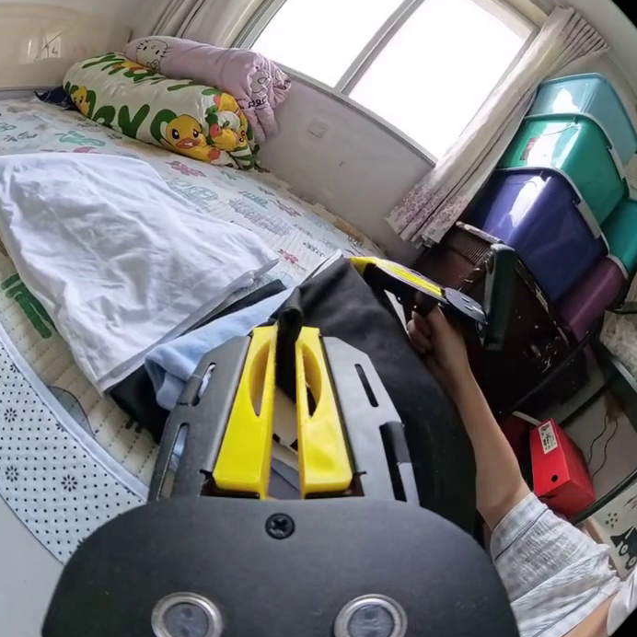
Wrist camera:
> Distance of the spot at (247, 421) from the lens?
around 73mm
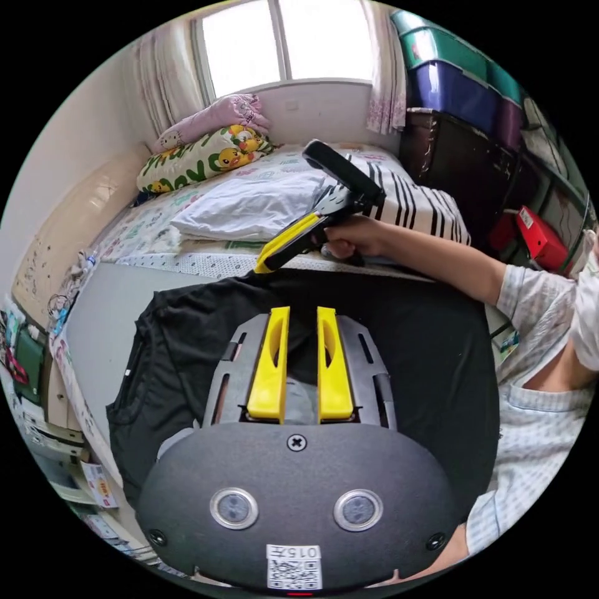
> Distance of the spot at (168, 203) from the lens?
around 773mm
